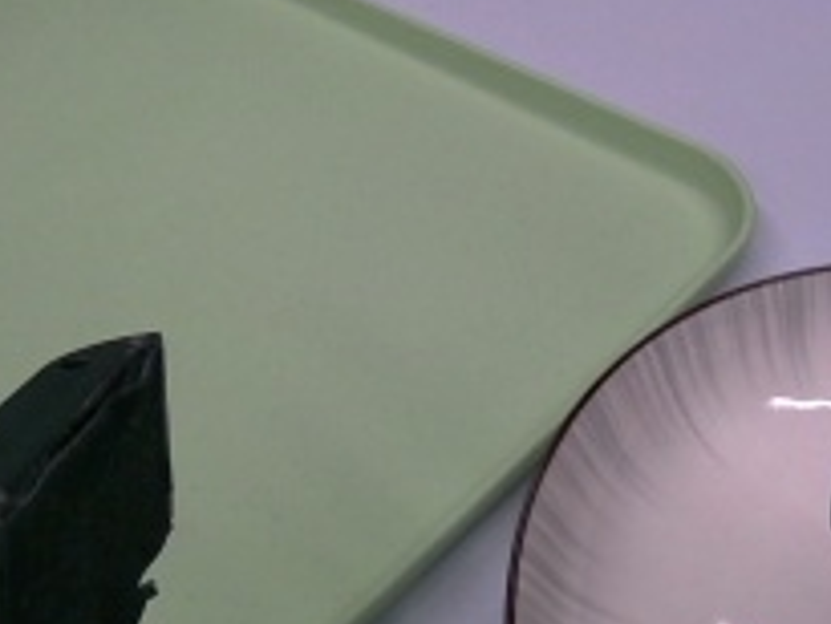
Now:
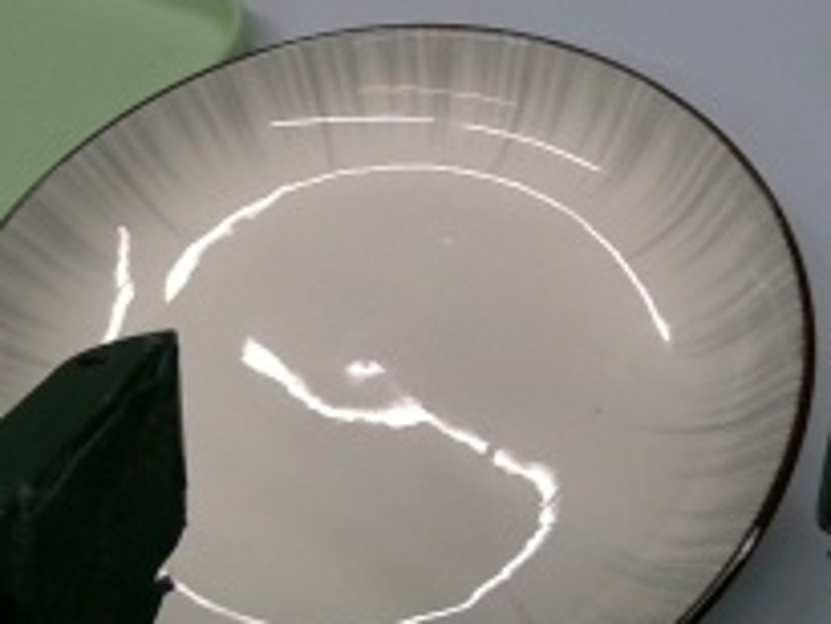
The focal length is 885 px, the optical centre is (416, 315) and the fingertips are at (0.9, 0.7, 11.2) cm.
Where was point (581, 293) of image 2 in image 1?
out of view
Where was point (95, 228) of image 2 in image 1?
[636, 439]
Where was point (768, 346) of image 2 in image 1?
out of view
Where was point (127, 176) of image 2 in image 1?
[674, 383]
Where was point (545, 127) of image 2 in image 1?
out of view
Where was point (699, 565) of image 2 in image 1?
out of view
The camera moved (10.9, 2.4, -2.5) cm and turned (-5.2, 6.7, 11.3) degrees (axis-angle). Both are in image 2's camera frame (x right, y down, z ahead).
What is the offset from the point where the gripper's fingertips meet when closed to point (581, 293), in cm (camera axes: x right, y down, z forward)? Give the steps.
Same point in image 1: out of view, so can't triangulate
Depth by eye ≈ 20.6 cm
Right of the camera = (x - centre x) * depth / focal length = (581 - 416) * 20.6 / 885 = 3.8 cm
Down from the camera = (y - centre y) * depth / focal length = (293 - 315) * 20.6 / 885 = -0.5 cm
From the fingertips = (right, down, depth) - fingertips = (3.8, -0.5, 20.6) - (0.9, 0.7, 11.2) = (2.9, -1.2, 9.4) cm
Between the fingers? no
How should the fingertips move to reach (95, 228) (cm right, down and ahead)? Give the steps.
Same point in image 1: (636, 439)
Lens distortion: small
Corrected for the turn = (636, 439) rotated by (5.2, -6.7, -11.3) degrees = (540, 322)
Shift in x = 540 - 95 = 445 px
Pixels from centre = 540 - 416 = 124 px
Depth = (focal length * move right - pixels from centre * move ahead) / shift = (885 * 10.9 - 124 * (-2.5)) / 445 = (9646.5 - (-310)) / 445 = 9956.5 / 445 = 22.4 cm
Right of the camera = (x - centre x) * depth / focal length = (95 - 416) * 22.4 / 885 = -8.1 cm
Down from the camera = (y - centre y) * depth / focal length = (228 - 315) * 22.4 / 885 = -2.2 cm
From the fingertips = (right, down, depth) - fingertips = (-8.1, -2.2, 22.4) - (0.9, 0.7, 11.2) = (-9.0, -2.9, 11.2) cm
Between the fingers? no
